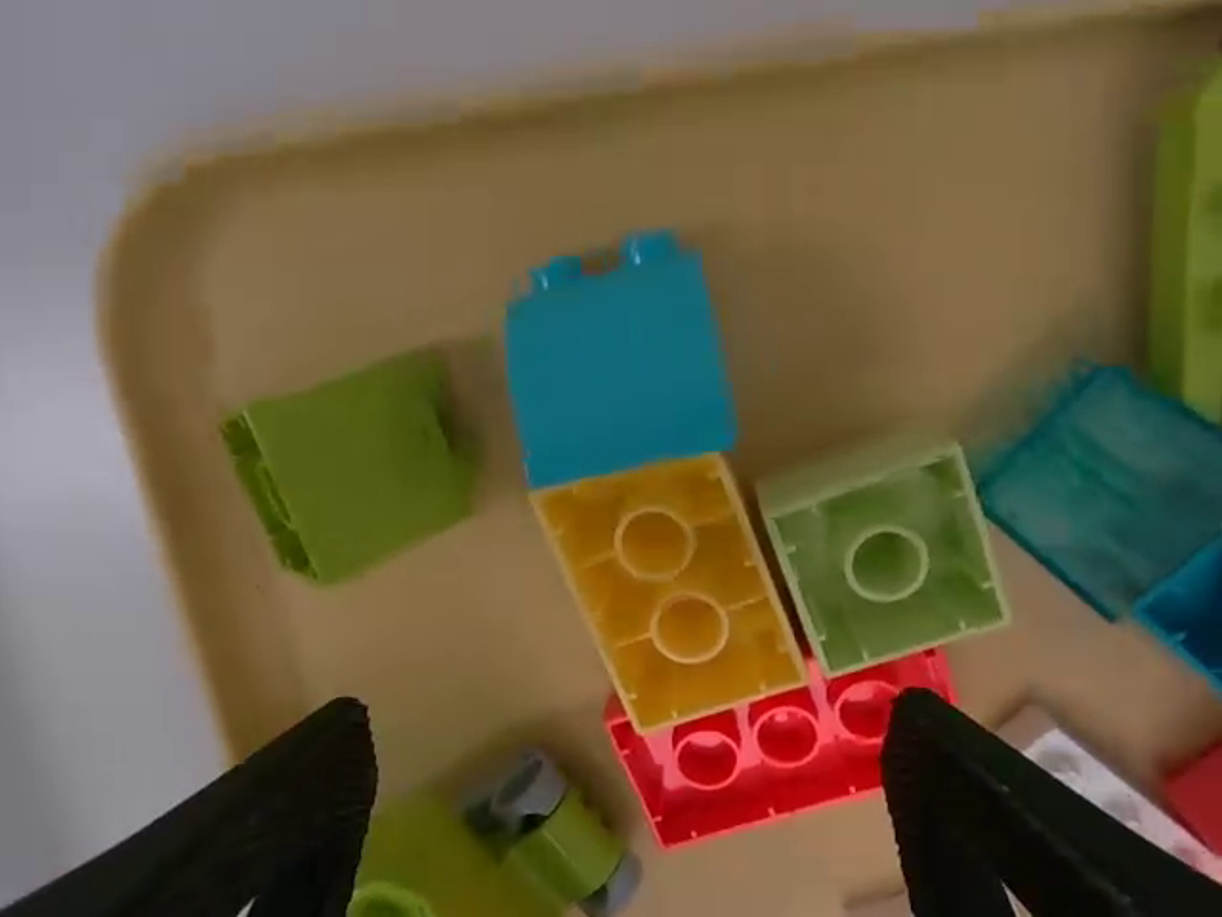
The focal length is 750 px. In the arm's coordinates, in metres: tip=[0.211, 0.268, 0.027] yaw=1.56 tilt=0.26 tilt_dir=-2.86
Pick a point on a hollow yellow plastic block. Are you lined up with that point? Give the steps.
Hollow yellow plastic block: at (648, 541)
Spot straight below the gripper: (647, 612)
Offset right in the picture ~ 0.000 m
Offset up in the picture ~ 0.013 m
Picture right, in the arm's axes = (cos(yaw), sin(yaw)) = (cos(1.56), sin(1.56)) = (0.011, 1.000)
Picture up, in the arm's axes = (-sin(yaw), cos(yaw)) = (-1.000, 0.011)
Move = offset right * picture right + offset up * picture up = 0.000 * (0.011, 1.000) + 0.013 * (-1.000, 0.011) = (-0.013, 0.000) m
Target = tip + move = (0.211, 0.268) + (-0.013, 0.000) = (0.198, 0.268) m
Distance to move = sqrt((-0.013)**2 + 0.000**2) = 0.013 m
Lined up (within 0.02 m)? 0.013 < 0.02, so yes
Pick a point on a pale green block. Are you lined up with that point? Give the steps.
Pale green block: at (835, 530)
Spot straight below the gripper: (647, 612)
Offset right in the picture ~ 0.032 m
Offset up in the picture ~ 0.015 m
Picture right, in the arm's axes = (cos(yaw), sin(yaw)) = (cos(1.56), sin(1.56)) = (0.011, 1.000)
Picture up, in the arm's axes = (-sin(yaw), cos(yaw)) = (-1.000, 0.011)
Move = offset right * picture right + offset up * picture up = 0.032 * (0.011, 1.000) + 0.015 * (-1.000, 0.011) = (-0.015, 0.032) m
Target = tip + move = (0.211, 0.268) + (-0.015, 0.032) = (0.196, 0.300) m
Distance to move = sqrt((-0.015)**2 + 0.032**2) = 0.035 m
Lined up (within 0.02 m)? 0.035 >= 0.02, so no
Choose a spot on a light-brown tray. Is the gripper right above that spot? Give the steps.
Light-brown tray: at (384, 170)
Spot straight below the gripper: (647, 612)
Offset right in the picture ~ -0.052 m
Offset up in the picture ~ 0.078 m
Picture right, in the arm's axes = (cos(yaw), sin(yaw)) = (cos(1.56), sin(1.56)) = (0.011, 1.000)
Picture up, in the arm's axes = (-sin(yaw), cos(yaw)) = (-1.000, 0.011)
Move = offset right * picture right + offset up * picture up = -0.052 * (0.011, 1.000) + 0.078 * (-1.000, 0.011) = (-0.079, -0.051) m
Target = tip + move = (0.211, 0.268) + (-0.079, -0.051) = (0.132, 0.217) m
Distance to move = sqrt((-0.079)**2 + (-0.051)**2) = 0.094 m
Lined up (within 0.02 m)? 0.094 >= 0.02, so no
